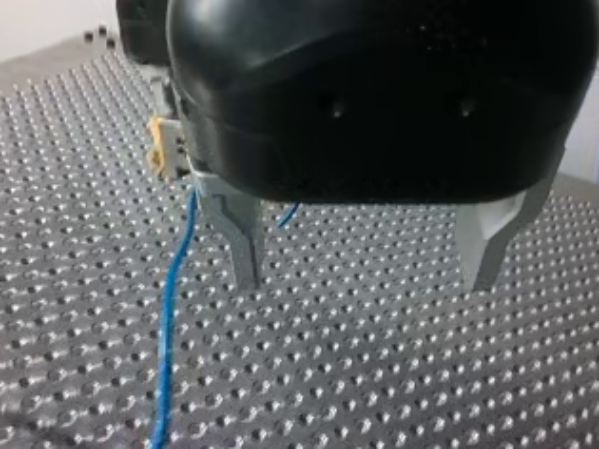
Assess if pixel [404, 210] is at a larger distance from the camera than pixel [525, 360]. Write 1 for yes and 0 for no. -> 1
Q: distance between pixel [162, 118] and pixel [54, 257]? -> roughly 191 millimeters
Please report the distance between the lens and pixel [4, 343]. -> roughly 319 millimeters
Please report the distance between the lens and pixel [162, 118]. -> roughly 239 millimeters
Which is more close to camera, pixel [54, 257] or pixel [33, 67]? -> pixel [54, 257]
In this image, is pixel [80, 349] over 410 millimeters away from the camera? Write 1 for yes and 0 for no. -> 0
